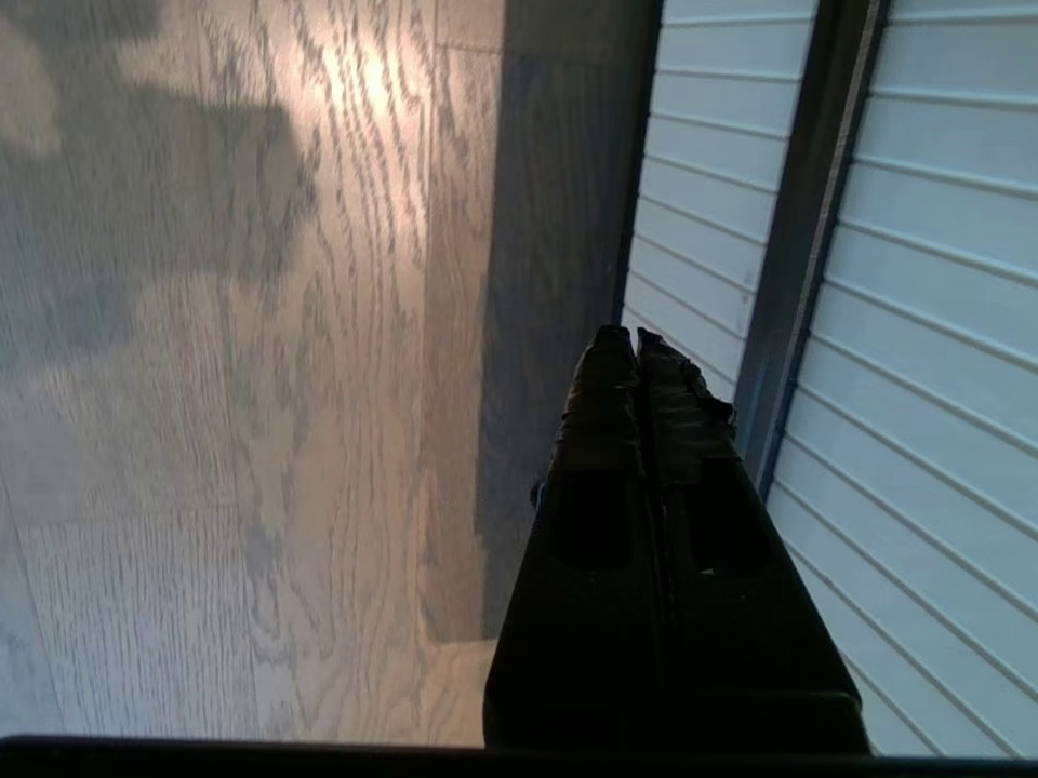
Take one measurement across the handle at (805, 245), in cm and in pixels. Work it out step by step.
Real span ~ 2.3 cm
Endpoints: (769, 237), (828, 251)
Span in the image = sqrt((828 - 769)**2 + (251 - 237)**2) = 61 px
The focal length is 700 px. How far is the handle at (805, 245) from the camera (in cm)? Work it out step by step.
Distance from the camera = focal length * real span / span in the image = 700 * 2.3 / 61 = 26.4 cm
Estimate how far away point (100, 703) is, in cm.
51.6
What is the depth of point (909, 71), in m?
0.215
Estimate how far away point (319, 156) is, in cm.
42.8
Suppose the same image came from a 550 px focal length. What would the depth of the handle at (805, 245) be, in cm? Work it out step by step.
Distance from the camera = focal length * real span / span in the image = 550 * 2.3 / 61 = 20.7 cm
